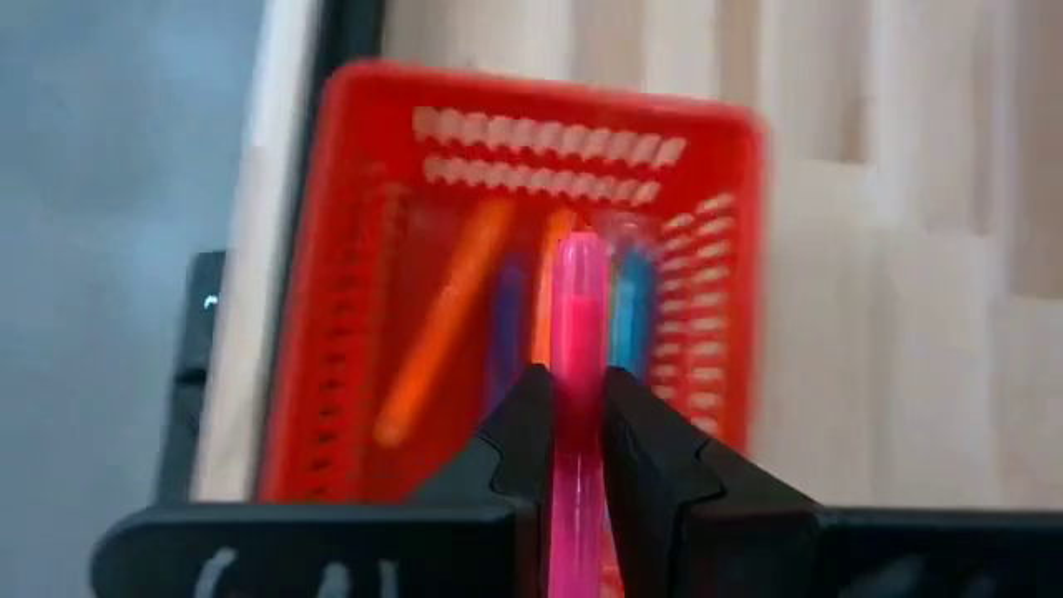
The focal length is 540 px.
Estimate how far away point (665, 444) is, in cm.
7.4
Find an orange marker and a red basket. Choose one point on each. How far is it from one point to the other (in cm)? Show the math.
Orange marker: pixel (482, 241), depth ≈ 18.6 cm
Red basket: pixel (437, 140), depth ≈ 16.1 cm
Offset in the image plane ≈ 3.0 cm
Depth offset = 18.6 − 16.1 = 2.5 cm
Total distance = √(offset in the image plane² + depth offset²) = √(3.0² + 2.5²) = 3.9 cm
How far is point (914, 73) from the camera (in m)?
0.213
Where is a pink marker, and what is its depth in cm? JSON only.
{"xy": [582, 259], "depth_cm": 10.0}
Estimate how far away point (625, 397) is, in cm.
9.1
